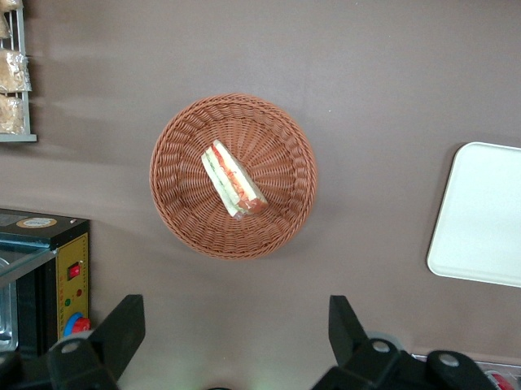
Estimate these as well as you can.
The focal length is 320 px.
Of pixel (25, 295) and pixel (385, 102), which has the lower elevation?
It's pixel (385, 102).
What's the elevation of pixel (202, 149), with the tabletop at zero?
It's 1.5 cm up.
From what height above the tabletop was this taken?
It's 59.7 cm up.
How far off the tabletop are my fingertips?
The drop is 44.9 cm.
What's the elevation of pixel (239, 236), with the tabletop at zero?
Its height is 2.1 cm.
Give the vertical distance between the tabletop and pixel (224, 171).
It's 8.4 cm up.
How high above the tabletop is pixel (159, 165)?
It's 4.8 cm up.
